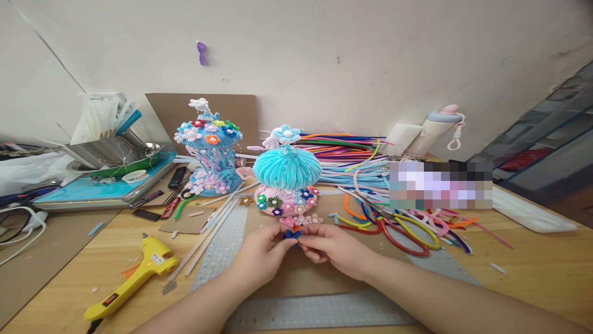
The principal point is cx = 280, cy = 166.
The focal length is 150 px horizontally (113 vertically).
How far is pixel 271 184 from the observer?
21.0 cm

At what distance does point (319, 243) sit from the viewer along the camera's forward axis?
0.730 ft

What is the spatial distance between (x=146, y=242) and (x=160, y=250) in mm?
43

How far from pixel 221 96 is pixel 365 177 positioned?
0.616 meters

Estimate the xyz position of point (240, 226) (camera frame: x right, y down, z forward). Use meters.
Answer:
(-0.090, 0.178, 0.330)

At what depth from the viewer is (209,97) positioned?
1.856ft

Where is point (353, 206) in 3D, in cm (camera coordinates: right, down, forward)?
(17.7, 12.9, 36.2)

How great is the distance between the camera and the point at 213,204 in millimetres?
392

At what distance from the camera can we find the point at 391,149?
0.524 metres

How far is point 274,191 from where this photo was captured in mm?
373

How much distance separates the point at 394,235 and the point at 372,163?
258 millimetres

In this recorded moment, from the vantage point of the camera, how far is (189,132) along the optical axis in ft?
0.953

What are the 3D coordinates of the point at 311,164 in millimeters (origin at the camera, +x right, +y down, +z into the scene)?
(45, -4, 218)

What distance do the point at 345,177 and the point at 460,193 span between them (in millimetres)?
258

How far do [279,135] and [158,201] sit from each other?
1.384 ft

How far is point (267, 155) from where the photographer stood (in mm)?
235

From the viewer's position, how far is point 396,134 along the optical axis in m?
0.534
